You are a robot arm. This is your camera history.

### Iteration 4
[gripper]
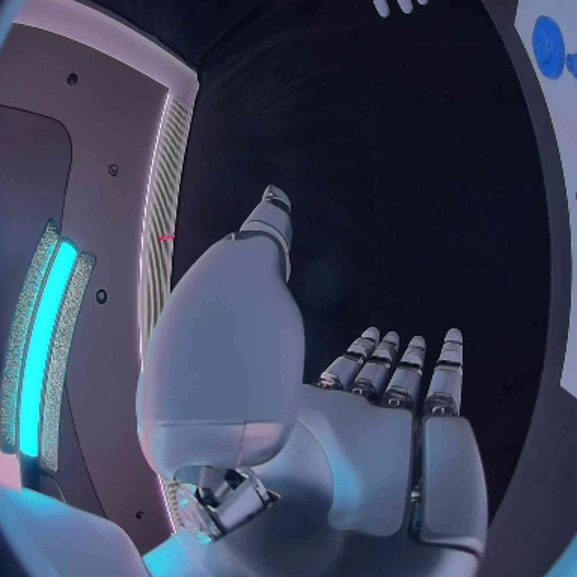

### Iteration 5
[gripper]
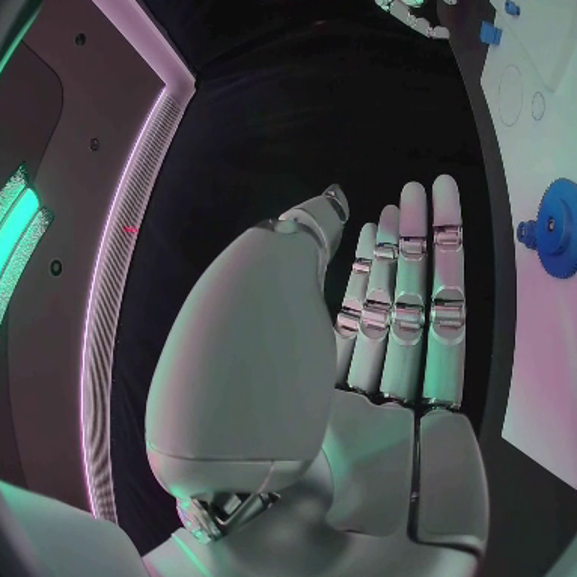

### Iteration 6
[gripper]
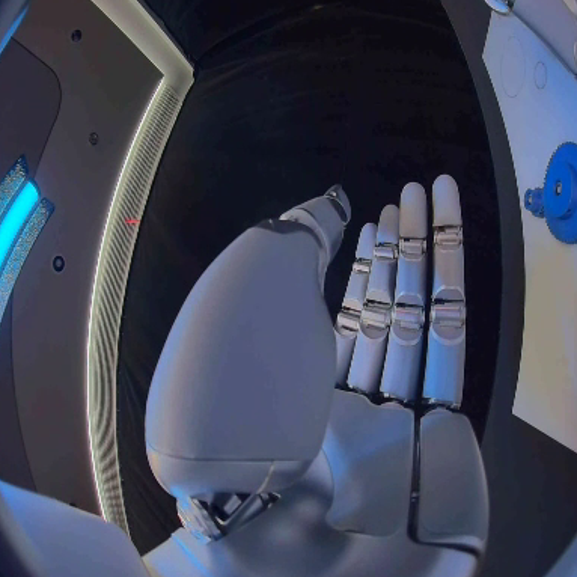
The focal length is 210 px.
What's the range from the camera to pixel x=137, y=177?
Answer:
~118.4 cm
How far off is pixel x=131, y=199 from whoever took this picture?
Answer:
~117.4 cm
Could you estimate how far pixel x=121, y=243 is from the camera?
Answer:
~114.9 cm
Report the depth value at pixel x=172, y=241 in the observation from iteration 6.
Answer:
~100.0 cm
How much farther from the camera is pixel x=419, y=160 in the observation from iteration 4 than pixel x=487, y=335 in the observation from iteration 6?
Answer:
12.2 cm
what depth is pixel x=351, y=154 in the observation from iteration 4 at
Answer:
~62.2 cm
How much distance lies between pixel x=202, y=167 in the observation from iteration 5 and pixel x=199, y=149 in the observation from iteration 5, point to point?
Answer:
~15.9 cm
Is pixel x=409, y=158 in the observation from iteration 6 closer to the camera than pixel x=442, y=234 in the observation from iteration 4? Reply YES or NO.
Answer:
NO
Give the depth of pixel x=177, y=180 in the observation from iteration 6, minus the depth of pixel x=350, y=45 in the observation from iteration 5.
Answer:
32.5 cm
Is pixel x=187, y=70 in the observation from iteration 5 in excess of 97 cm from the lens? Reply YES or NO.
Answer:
YES
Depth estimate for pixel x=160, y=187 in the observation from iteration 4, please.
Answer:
~129.0 cm
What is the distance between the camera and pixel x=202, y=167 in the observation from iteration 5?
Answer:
~102.2 cm
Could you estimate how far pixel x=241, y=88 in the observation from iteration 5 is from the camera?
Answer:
~104.4 cm
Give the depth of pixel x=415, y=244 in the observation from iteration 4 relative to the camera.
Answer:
~51.7 cm
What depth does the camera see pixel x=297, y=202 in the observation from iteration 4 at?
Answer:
~74.8 cm
